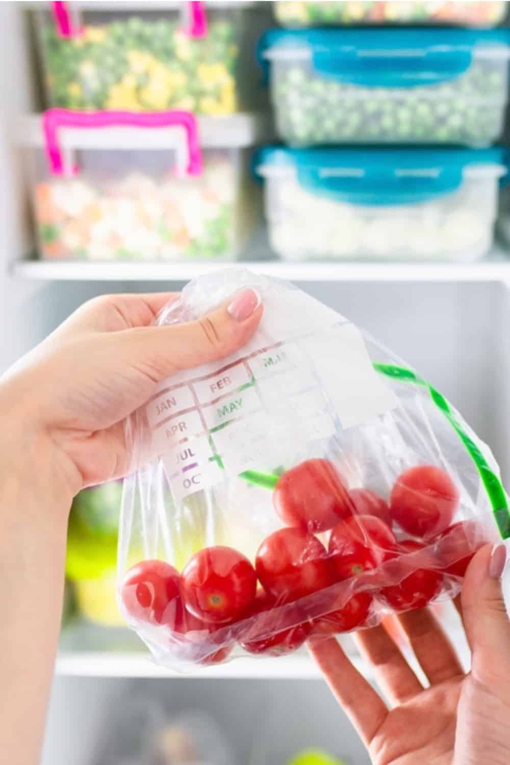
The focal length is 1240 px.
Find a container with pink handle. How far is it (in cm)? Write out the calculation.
Pixel: (139, 186)
Opposite edges: (31, 177), (256, 196)
Size in pixels = sqrt((256 - 31)^2 + (196 - 177)^2) = 226 px
Physical size ≈ 15.2 cm
Depth = focal length * physical size / size in pixels = 1240 * 15.2 / 226 = 83.4 cm
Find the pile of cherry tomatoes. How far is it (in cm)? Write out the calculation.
Pixel: (310, 566)
Opposite edges: (136, 618), (454, 514)
Size in pixels = sqrt((454 - 136)^2 + (618 - 514)^2) = 335 px
Physical size ≈ 15.8 cm
Depth = focal length * physical size / size in pixels = 1240 * 15.8 / 335 = 58.5 cm
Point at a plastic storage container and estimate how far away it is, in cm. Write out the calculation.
Pixel: (381, 203)
Opposite edges: (266, 200), (496, 203)
Size in pixels = sqrt((496 - 266)^2 + (203 - 200)^2) = 230 px
Physical size ≈ 15.4 cm
Depth = focal length * physical size / size in pixels = 1240 * 15.4 / 230 = 83.0 cm
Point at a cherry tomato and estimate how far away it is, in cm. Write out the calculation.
Pixel: (312, 496)
Opposite edges: (273, 493), (349, 500)
Size in pixels = sqrt((349 - 273)^2 + (500 - 493)^2) = 76 px
Physical size ≈ 3.6 cm
Depth = focal length * physical size / size in pixels = 1240 * 3.6 / 76 = 58.7 cm
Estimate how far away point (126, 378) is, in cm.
59.5
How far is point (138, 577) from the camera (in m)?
0.584
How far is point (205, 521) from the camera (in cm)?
59.6
